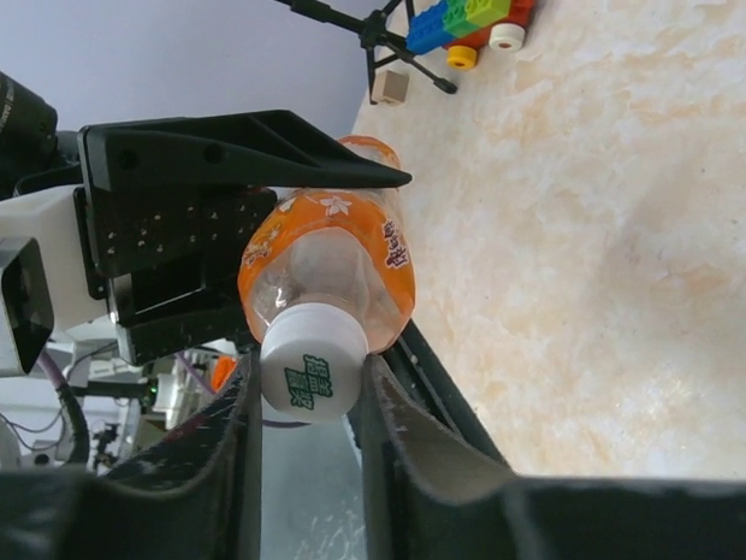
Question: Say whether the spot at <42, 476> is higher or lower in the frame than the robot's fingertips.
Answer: Lower.

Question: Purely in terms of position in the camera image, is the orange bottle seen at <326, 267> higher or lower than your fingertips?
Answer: Higher.

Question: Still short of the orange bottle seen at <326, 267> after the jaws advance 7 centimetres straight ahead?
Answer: Nope.

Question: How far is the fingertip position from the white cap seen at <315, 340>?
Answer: 0.7 inches.

